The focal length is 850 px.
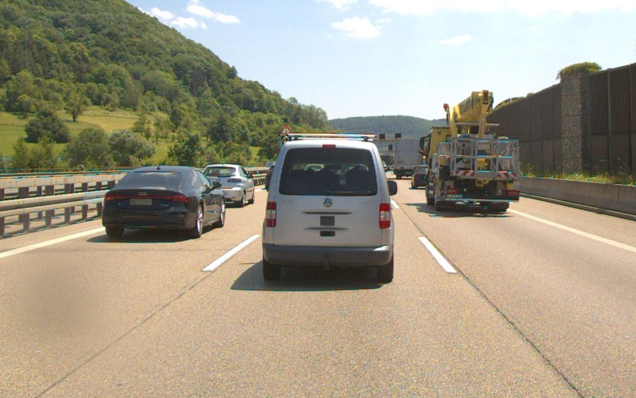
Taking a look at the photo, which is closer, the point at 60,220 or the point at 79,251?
the point at 79,251

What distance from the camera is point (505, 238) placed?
17.5 m

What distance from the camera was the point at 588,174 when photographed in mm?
37354

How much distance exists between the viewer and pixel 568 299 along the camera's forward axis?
9668 millimetres

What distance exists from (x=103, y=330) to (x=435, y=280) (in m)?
4.84

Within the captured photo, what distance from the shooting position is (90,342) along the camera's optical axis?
744cm

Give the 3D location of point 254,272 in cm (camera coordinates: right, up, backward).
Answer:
(-90, -100, -1220)

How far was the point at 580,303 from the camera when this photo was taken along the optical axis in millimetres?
9371

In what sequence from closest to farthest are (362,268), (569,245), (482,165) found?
(362,268) < (569,245) < (482,165)

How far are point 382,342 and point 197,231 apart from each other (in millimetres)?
10361

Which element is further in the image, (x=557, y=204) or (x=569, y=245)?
(x=557, y=204)

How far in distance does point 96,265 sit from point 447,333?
6846mm

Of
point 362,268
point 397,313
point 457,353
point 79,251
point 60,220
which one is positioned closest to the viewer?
point 457,353

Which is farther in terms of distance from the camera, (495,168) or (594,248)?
(495,168)

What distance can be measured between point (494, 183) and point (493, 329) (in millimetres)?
20097

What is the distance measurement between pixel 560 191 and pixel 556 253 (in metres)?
21.3

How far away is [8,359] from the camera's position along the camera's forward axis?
6727mm

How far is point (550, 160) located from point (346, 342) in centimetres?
4183

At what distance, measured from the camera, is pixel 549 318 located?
847 cm

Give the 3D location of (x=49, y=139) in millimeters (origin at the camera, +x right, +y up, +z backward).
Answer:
(-24743, 5310, -79758)

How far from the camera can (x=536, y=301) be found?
964 cm

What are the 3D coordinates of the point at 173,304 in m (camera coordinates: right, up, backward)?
(-1.55, -1.08, -9.33)

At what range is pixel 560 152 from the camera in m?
44.4
